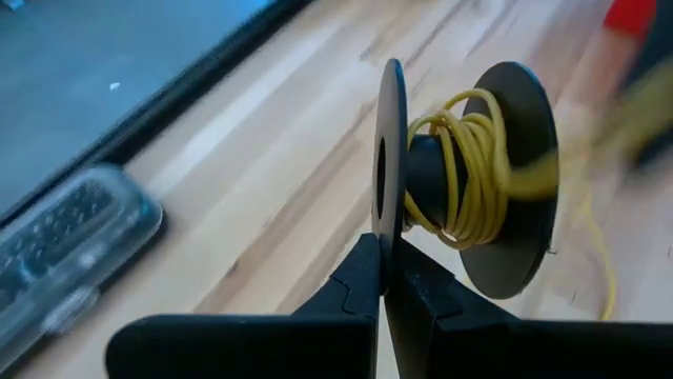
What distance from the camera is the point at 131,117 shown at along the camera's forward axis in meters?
0.287

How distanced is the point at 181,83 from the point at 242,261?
18.3 cm

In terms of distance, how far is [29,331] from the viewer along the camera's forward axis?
194 mm

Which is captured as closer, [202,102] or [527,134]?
[527,134]

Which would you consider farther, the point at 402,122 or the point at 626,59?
the point at 626,59

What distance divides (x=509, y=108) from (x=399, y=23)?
29.9 centimetres

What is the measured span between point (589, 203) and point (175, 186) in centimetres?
30.7

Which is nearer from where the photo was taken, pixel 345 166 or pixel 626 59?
pixel 345 166

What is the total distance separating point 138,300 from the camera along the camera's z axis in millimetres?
223

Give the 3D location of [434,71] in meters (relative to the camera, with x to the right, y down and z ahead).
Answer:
(0.089, -0.113, 0.316)

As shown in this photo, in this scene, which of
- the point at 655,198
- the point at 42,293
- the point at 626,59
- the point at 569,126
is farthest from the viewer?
the point at 626,59

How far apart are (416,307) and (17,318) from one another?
0.241 m

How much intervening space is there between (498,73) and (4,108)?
86.86 inches

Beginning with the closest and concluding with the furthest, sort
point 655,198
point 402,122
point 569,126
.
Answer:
1. point 402,122
2. point 655,198
3. point 569,126

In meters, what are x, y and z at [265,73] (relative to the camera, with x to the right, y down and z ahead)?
(-0.073, -0.117, 0.332)

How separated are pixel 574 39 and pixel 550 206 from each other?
13.06 inches

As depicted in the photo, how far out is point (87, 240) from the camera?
8.44 inches

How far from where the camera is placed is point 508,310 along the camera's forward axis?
8.04 inches

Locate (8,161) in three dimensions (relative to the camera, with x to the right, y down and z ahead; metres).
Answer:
(-1.368, -0.129, 1.394)

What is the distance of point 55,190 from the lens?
23.7cm

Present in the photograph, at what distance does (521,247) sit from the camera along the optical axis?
92 mm

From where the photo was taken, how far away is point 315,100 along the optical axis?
307mm

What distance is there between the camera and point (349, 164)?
0.268 metres
